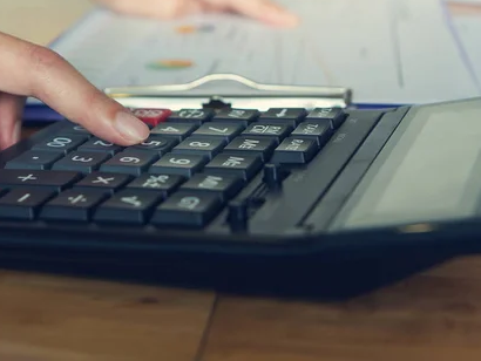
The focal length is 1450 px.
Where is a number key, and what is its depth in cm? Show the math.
Location: (130, 162)
Endpoints: (100, 168), (157, 157)
Size in the image = sqrt((157 - 100)^2 + (168 - 157)^2) = 58 px
True size: about 1.9 cm
Distance = focal length * true size / size in the image = 1450 * 1.9 / 58 = 47.5 cm
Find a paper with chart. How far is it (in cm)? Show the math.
Location: (299, 54)
Endpoints: (53, 47), (479, 65)
Size in the image = sqrt((479 - 53)^2 + (65 - 47)^2) = 426 px
True size: about 19.3 cm
Distance = focal length * true size / size in the image = 1450 * 19.3 / 426 = 65.7 cm
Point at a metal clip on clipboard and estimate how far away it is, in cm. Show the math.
Location: (234, 101)
Endpoints: (104, 92), (351, 96)
Size in the image = sqrt((351 - 104)^2 + (96 - 92)^2) = 247 px
True size: about 9.4 cm
Distance = focal length * true size / size in the image = 1450 * 9.4 / 247 = 55.2 cm
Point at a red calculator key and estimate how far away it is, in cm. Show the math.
Location: (151, 115)
Endpoints: (129, 110), (169, 116)
Size in the image = sqrt((169 - 129)^2 + (116 - 110)^2) = 40 px
True size: about 1.4 cm
Distance = focal length * true size / size in the image = 1450 * 1.4 / 40 = 50.7 cm
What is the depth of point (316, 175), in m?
0.450
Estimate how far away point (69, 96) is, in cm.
50.2
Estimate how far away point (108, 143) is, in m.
0.490
